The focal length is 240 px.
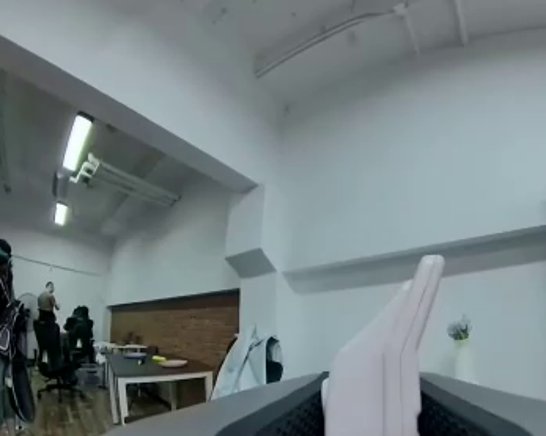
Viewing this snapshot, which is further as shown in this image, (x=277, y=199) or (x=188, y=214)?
(x=188, y=214)

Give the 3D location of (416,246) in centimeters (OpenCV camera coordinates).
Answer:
(72.6, 13.6, 106.0)

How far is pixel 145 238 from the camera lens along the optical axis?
4414mm

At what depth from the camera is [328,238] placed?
1.49 meters

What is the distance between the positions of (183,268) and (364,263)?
2.28m

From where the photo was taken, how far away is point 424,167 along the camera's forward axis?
1.17 meters

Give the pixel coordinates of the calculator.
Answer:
(387, 400)

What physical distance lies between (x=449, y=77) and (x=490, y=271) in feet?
4.48

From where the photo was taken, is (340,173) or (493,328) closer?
(493,328)

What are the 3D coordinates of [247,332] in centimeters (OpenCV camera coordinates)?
(-16.9, 63.1, 128.5)

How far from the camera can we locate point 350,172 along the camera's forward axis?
155.3 cm

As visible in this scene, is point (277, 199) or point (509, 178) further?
point (277, 199)

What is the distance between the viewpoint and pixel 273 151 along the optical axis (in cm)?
215.0

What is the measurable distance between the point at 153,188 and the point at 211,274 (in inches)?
73.35

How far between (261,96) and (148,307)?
3.54m

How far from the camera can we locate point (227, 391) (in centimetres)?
109.3

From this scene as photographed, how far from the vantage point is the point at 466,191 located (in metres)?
0.95

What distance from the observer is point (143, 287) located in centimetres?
382.4
